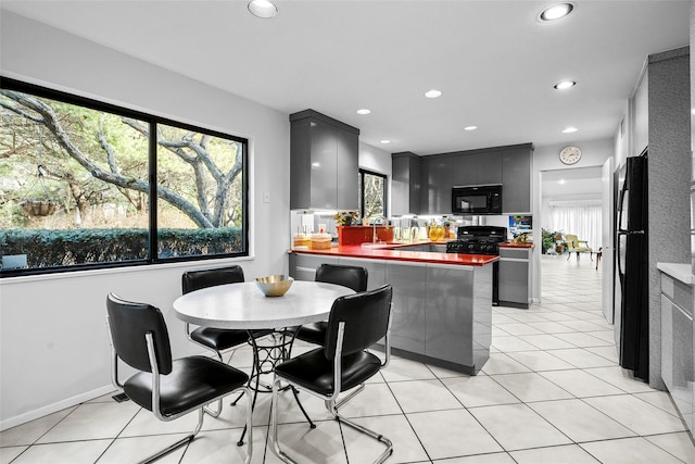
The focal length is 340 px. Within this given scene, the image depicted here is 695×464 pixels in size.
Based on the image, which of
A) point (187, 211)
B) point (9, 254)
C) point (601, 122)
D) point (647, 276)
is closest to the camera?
point (9, 254)

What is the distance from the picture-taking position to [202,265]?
10.2ft

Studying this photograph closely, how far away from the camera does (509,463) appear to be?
1.70 metres

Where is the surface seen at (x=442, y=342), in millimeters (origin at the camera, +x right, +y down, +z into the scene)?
(778, 907, 2820)

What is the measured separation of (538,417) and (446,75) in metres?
2.59

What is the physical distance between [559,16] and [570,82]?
115cm

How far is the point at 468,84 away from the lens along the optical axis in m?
3.06

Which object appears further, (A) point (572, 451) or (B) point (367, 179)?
(B) point (367, 179)

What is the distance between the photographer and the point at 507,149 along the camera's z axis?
535 cm

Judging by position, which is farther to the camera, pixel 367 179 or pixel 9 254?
pixel 367 179

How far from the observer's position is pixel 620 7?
1970mm

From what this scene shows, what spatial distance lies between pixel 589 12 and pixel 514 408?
2.45 meters

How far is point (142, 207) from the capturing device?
2805 mm

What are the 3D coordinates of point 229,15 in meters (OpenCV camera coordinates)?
(-0.71, -1.30, 2.08)

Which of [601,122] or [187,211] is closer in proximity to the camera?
[187,211]

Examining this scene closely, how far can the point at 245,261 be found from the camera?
3.49 metres

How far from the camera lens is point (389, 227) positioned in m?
5.18

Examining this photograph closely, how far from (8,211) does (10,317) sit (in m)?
0.65

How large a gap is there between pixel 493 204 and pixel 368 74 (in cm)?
348

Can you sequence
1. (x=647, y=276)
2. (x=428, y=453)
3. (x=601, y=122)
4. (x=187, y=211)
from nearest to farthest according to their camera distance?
1. (x=428, y=453)
2. (x=647, y=276)
3. (x=187, y=211)
4. (x=601, y=122)

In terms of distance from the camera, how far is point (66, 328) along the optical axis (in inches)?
89.7

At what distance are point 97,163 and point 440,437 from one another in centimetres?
296

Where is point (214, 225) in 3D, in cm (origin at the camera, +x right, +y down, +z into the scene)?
(-130, -6, 336)
